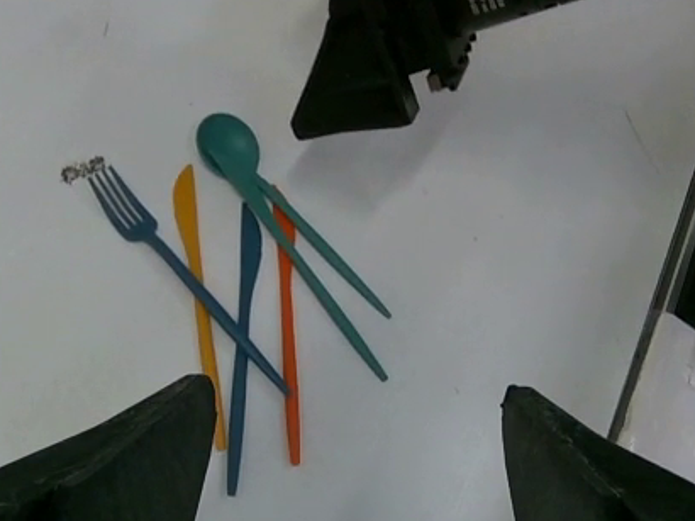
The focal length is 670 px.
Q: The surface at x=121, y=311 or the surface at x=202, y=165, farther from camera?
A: Farther: the surface at x=202, y=165
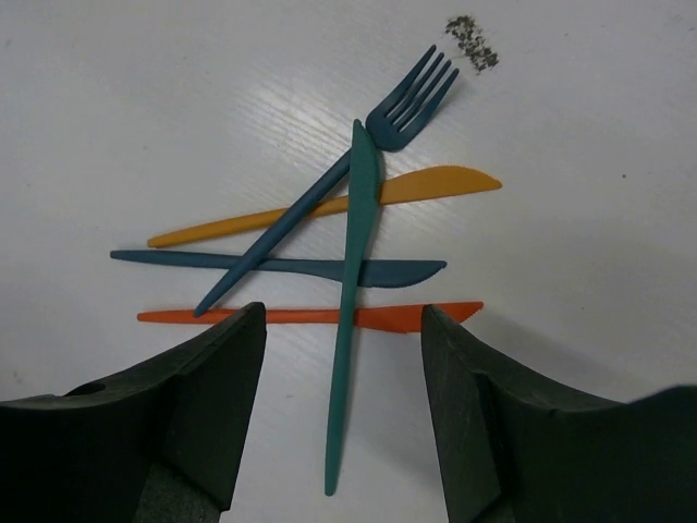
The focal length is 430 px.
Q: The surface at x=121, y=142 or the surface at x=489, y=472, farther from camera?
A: Farther: the surface at x=121, y=142
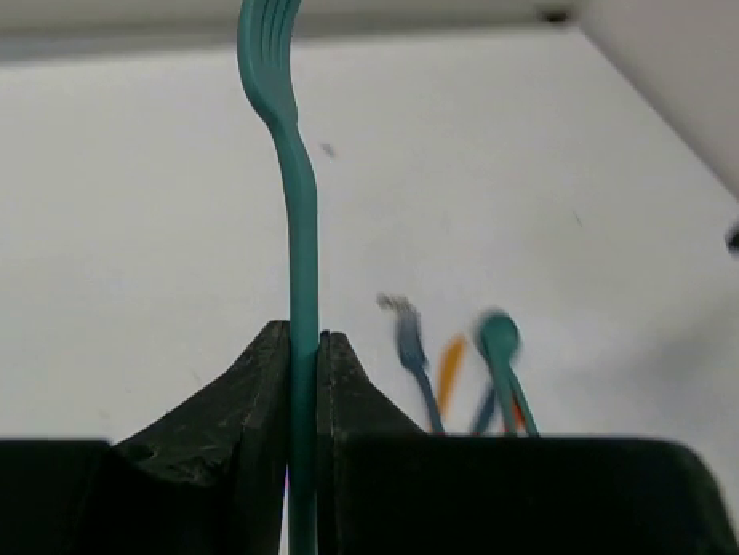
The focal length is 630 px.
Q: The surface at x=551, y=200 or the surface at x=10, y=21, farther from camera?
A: Farther: the surface at x=551, y=200
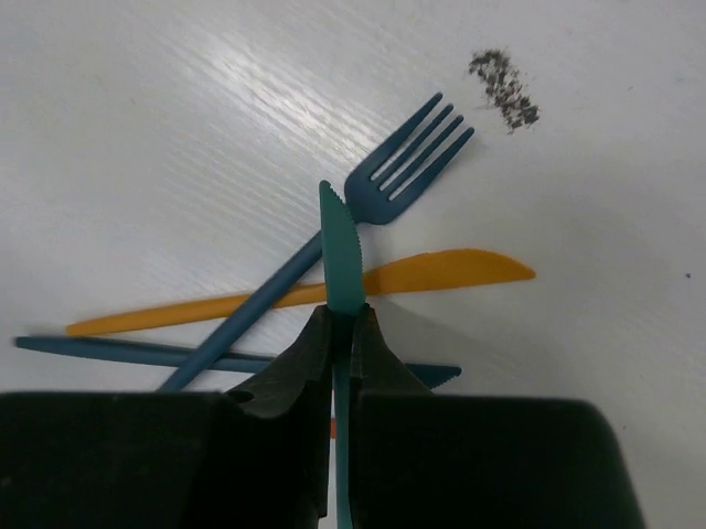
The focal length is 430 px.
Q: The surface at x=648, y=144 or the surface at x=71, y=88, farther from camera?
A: Farther: the surface at x=71, y=88
